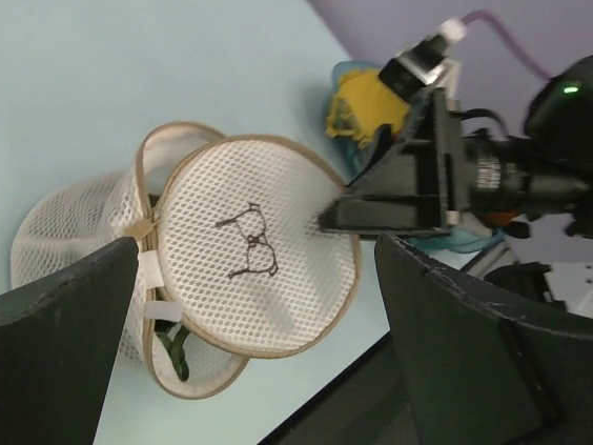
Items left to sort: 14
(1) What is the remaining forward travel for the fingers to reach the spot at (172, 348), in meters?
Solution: 0.011 m.
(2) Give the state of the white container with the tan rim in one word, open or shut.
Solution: Open
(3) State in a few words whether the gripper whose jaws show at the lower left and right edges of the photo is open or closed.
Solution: It is open
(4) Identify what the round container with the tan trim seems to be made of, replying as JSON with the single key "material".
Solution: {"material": "mesh fabric"}
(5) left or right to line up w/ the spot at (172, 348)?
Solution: Left.
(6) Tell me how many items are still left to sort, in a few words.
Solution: 14 items
